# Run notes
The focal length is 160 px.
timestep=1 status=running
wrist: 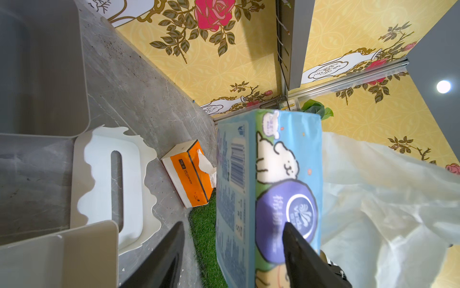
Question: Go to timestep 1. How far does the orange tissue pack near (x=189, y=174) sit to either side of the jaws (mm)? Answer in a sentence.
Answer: Measured sideways from the fingers, the position of the orange tissue pack near (x=189, y=174) is 108 mm to the left.

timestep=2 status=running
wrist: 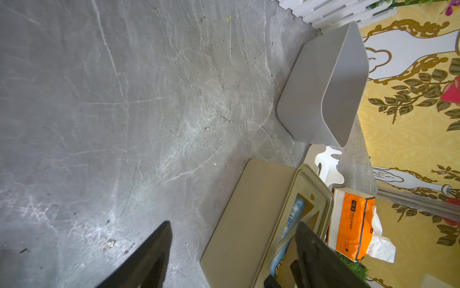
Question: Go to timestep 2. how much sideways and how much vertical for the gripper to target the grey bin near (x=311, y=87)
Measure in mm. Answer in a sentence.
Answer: To aim the arm at the grey bin near (x=311, y=87), jog it 126 mm to the right and 43 mm up.

